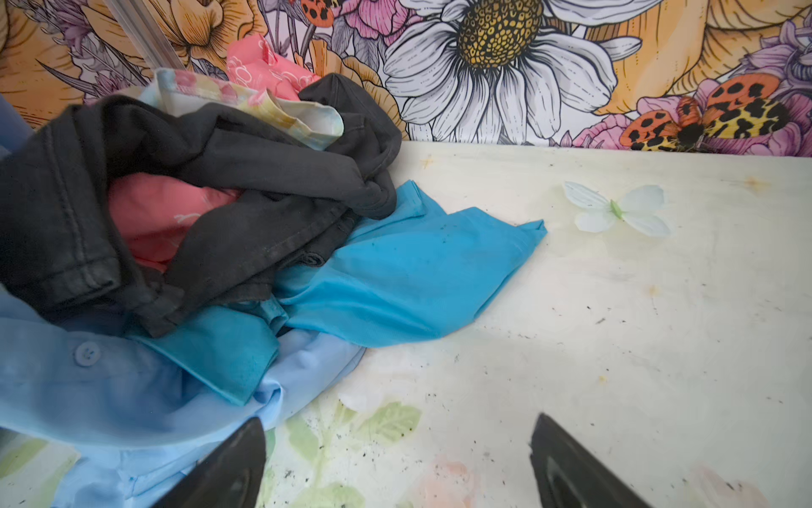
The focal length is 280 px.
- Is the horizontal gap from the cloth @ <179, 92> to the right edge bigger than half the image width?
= yes
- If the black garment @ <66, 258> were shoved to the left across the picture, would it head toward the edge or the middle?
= the edge
